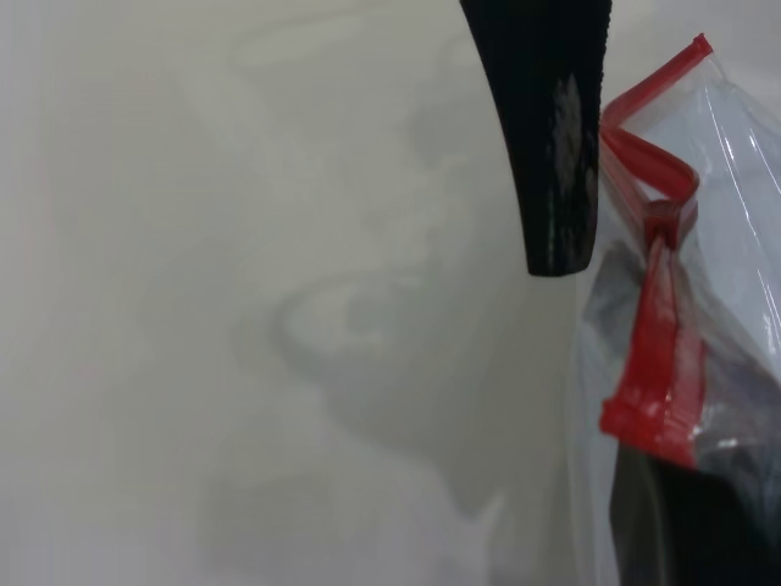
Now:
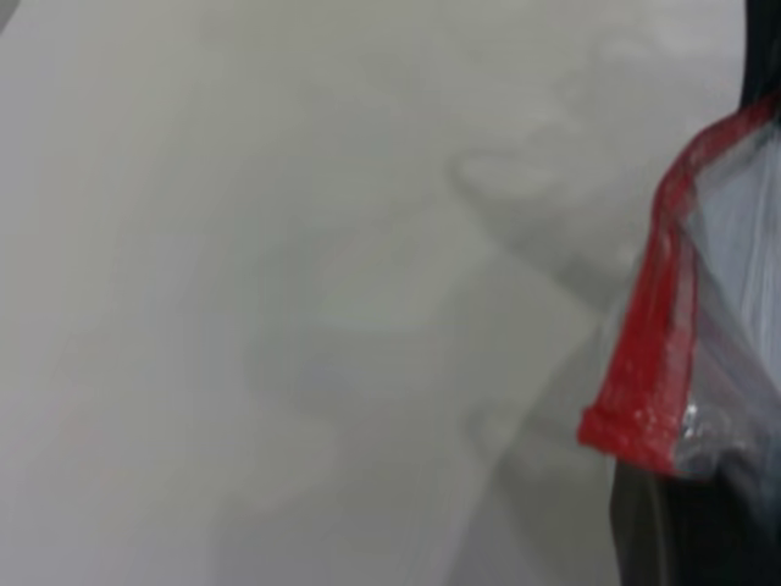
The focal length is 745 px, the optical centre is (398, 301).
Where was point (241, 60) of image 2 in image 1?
[4, 215]
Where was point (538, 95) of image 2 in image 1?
[363, 176]
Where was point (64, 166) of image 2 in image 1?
out of view
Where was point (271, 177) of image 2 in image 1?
[53, 373]
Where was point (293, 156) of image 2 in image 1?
[79, 335]
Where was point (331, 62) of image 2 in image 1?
[114, 191]
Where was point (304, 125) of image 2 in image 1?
[88, 287]
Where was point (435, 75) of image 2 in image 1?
[240, 177]
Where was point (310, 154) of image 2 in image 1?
[99, 327]
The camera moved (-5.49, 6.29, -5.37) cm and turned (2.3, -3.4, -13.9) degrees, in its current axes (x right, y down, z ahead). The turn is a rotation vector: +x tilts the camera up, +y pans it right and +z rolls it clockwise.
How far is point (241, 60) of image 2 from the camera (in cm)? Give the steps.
In image 1: (4, 215)
Lens distortion: small
Corrected for the turn = (4, 215) rotated by (-2.3, 3.4, 13.9) degrees = (88, 163)
Disparity in x = 88 - 241 = -153 px
Pixels from centre = 88 - 398 = -310 px
Depth = (focal length · move right - pixels from centre · move ahead) / disparity = (745 · (-5.49) - (-310) · (-5.37)) / (-153) = (-4090.05 - 1664.7) / (-153) = -5754.75 / (-153) = 37.6 cm
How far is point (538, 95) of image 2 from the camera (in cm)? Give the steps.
In image 1: (363, 176)
Lens distortion: small
Corrected for the turn = (363, 176) rotated by (-2.3, 3.4, 13.9) degrees = (434, 207)
Disparity in y = 207 - 95 = 112 px
Pixels from centre = 207 - 301 = -94 px
Depth = (focal length · move down - pixels from centre · move ahead) / disparity = (745 · 6.29 - (-94) · (-5.37)) / 112 = (4686.05 - 504.78) / 112 = 4181.27 / 112 = 37.3 cm
